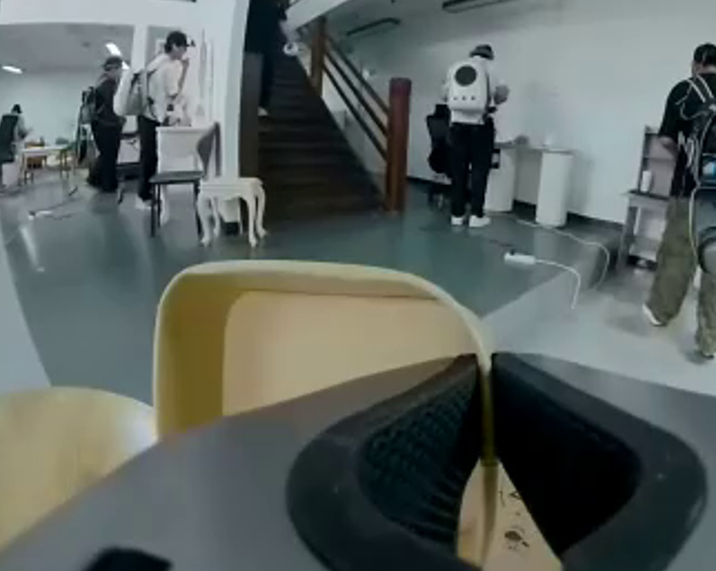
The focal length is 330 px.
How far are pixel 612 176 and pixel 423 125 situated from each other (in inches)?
106.72

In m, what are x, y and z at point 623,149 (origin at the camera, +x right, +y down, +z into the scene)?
(2.336, -1.141, 2.181)

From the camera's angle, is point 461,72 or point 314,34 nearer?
point 461,72

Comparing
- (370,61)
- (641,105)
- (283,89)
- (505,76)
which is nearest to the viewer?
(641,105)

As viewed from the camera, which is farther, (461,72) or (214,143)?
(214,143)

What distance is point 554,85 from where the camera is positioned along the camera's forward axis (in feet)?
8.267

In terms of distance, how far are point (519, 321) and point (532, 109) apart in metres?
2.552

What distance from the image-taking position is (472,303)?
1577mm

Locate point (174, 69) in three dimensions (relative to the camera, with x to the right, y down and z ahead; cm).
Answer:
(-183.3, -181.4, 271.5)

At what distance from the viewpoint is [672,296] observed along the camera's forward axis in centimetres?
148.0

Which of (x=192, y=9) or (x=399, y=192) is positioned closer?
(x=399, y=192)

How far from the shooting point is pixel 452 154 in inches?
102.16

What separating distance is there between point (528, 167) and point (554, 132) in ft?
1.608

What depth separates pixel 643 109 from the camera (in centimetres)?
189.4

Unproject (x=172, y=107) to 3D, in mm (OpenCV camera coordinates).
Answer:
(-1821, -1496, 2852)

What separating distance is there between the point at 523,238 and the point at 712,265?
2557 millimetres

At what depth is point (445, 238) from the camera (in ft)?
8.120

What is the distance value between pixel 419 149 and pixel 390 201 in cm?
174.3

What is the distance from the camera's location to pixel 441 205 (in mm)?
3527

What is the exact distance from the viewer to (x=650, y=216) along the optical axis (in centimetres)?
216.2

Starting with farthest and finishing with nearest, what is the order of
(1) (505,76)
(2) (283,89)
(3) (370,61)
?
(3) (370,61) → (2) (283,89) → (1) (505,76)

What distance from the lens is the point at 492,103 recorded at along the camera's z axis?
2.191 meters

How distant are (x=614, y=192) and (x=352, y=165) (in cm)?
273.8
